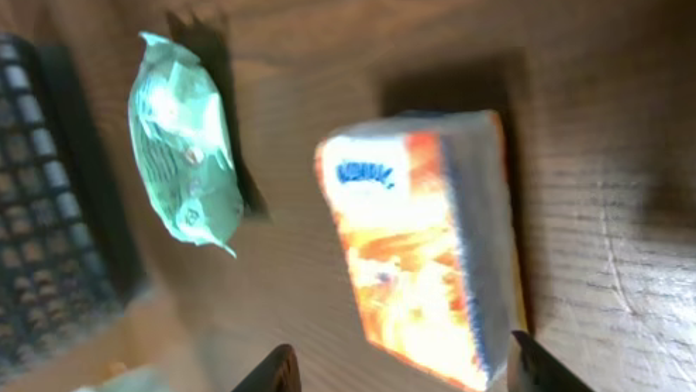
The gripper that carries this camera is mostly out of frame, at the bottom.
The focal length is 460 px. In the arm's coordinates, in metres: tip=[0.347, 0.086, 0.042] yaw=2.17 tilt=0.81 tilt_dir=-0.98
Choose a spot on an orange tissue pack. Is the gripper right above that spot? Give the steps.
Orange tissue pack: at (412, 175)
Spot straight below the gripper: (486, 308)
Offset right in the picture: about -0.020 m
Offset up in the picture: about 0.032 m
Picture right, in the arm's axes = (cos(yaw), sin(yaw)) = (cos(2.17), sin(2.17)) = (-0.564, 0.826)
Picture up, in the arm's axes = (-sin(yaw), cos(yaw)) = (-0.826, -0.564)
Move = offset right * picture right + offset up * picture up = -0.020 * (-0.564, 0.826) + 0.032 * (-0.826, -0.564) = (-0.015, -0.035) m
Target = tip + move = (0.347, 0.086) + (-0.015, -0.035) = (0.332, 0.051) m
Distance to move = sqrt((-0.015)^2 + (-0.035)^2) = 0.038 m
Lined up (within 0.02 m)? 0.038 >= 0.02, so no
